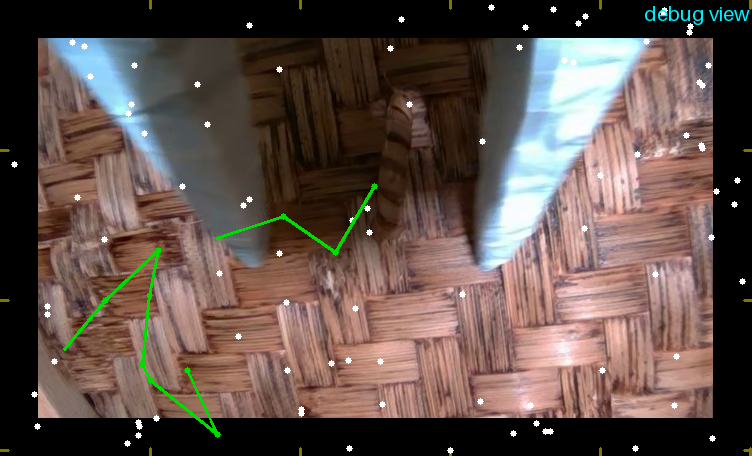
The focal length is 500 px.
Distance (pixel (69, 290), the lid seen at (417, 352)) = 11.2 centimetres.
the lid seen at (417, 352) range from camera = 14.2 centimetres.
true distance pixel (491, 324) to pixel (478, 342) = 0.7 centimetres.
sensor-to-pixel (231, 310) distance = 15.1 centimetres.
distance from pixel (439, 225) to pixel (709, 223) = 7.5 centimetres.
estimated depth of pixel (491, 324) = 13.8 centimetres.
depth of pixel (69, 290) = 16.3 centimetres.
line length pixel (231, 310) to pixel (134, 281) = 3.3 centimetres.
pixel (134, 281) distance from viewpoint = 15.8 centimetres.
